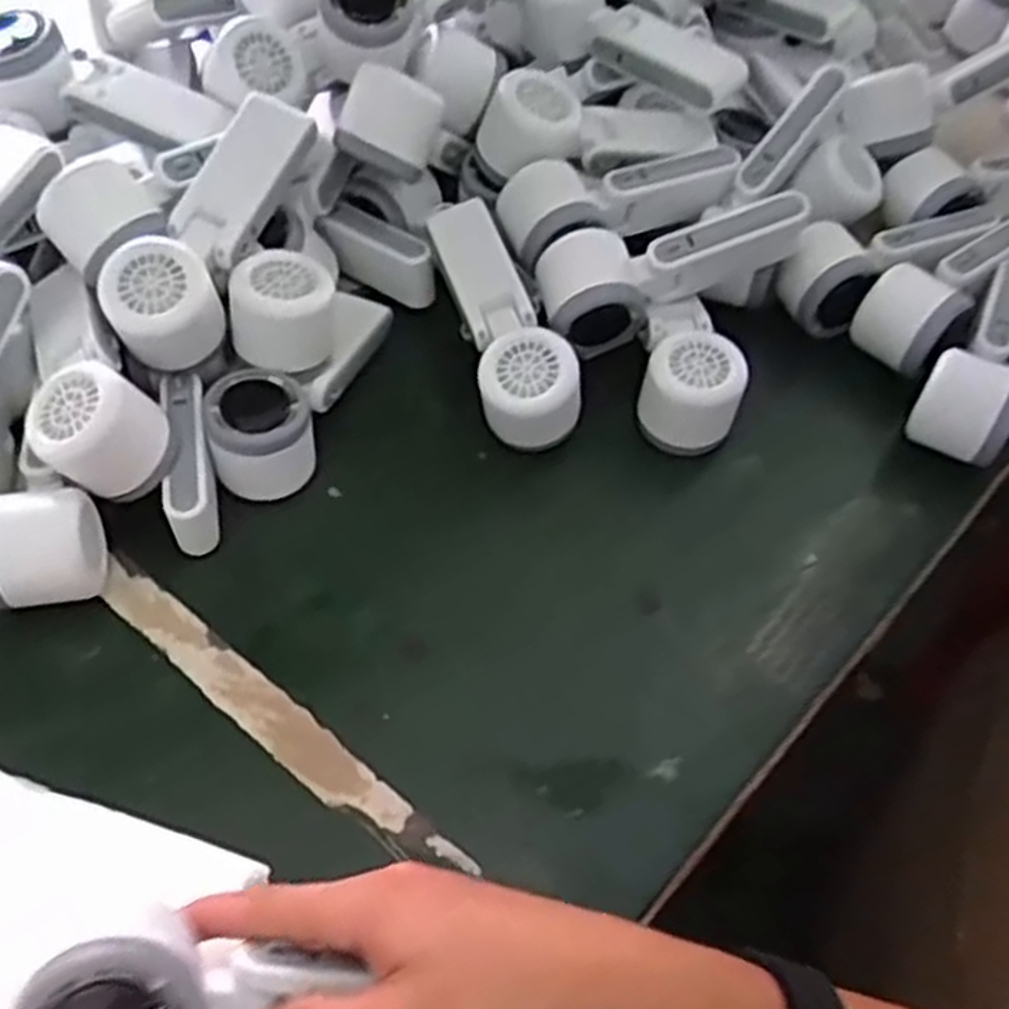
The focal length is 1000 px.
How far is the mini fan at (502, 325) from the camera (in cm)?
60.5
